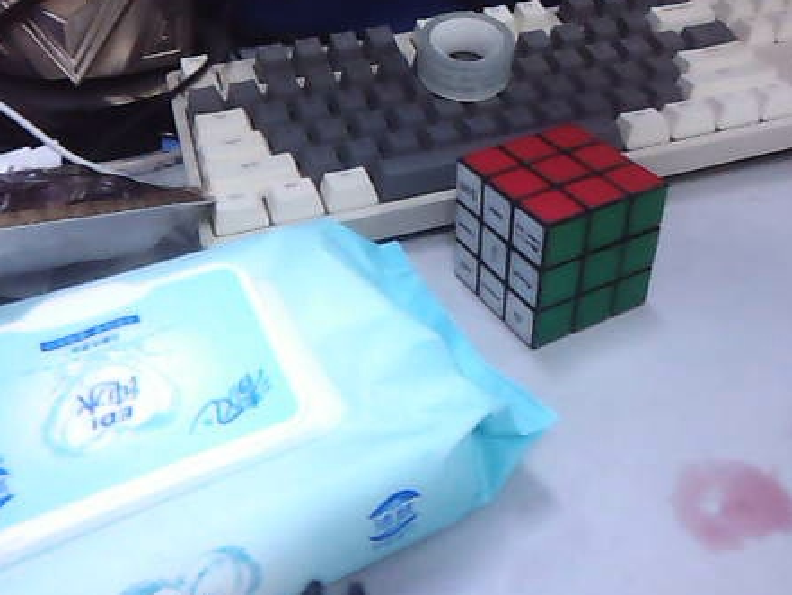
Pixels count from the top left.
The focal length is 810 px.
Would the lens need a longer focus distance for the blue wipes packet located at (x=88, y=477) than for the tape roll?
no

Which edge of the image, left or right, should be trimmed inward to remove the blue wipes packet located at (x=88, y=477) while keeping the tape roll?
left

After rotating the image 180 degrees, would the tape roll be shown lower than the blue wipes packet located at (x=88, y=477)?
yes

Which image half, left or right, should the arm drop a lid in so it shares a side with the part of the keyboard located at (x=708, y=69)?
right

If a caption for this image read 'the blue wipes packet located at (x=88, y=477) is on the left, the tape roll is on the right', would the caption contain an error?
no

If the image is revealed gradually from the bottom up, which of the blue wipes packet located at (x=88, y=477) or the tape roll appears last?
the tape roll

